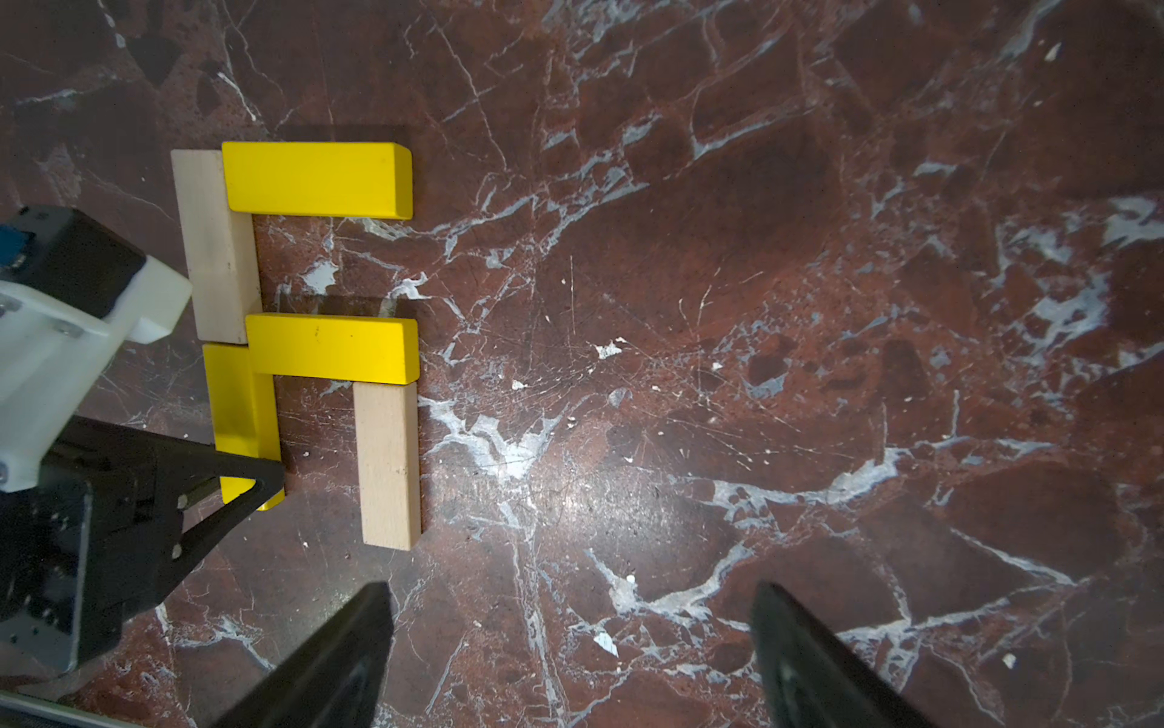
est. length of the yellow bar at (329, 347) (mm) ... 93
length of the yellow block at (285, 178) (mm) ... 94
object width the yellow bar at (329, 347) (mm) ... 31
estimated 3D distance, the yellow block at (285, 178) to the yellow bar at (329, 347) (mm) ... 77
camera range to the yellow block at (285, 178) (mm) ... 195
